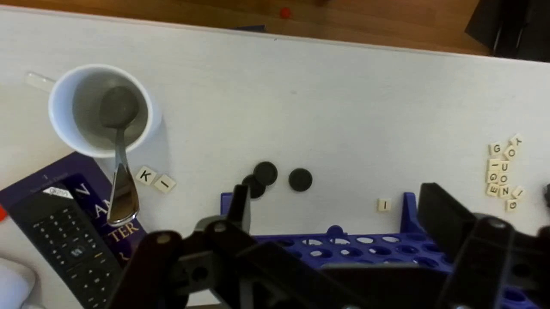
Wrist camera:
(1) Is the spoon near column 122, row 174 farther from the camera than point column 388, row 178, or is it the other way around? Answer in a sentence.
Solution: As for the spoon near column 122, row 174 and point column 388, row 178, the farther away is point column 388, row 178.
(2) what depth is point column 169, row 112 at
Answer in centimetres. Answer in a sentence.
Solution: By my estimate, point column 169, row 112 is 36.8 cm from the camera.
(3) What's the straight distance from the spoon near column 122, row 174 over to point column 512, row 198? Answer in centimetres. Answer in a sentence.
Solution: The Euclidean distance from the spoon near column 122, row 174 to point column 512, row 198 measures 54.7 cm.
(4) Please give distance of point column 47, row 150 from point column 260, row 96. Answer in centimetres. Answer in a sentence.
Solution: Between point column 47, row 150 and point column 260, row 96, the distance is 24.4 cm.
